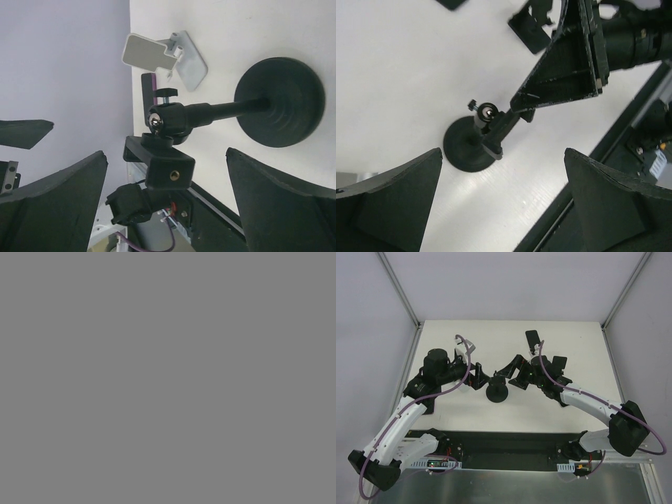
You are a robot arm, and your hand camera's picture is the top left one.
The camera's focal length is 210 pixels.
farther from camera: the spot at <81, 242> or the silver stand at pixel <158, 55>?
the silver stand at pixel <158, 55>
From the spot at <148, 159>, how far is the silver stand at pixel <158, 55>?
approx. 262 mm
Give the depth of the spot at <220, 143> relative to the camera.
approx. 355 mm
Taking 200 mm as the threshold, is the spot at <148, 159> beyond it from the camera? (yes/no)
no
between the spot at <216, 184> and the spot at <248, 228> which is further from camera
the spot at <216, 184>
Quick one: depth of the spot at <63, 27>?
approx. 569 mm
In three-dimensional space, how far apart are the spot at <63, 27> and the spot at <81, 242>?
approx. 630 mm
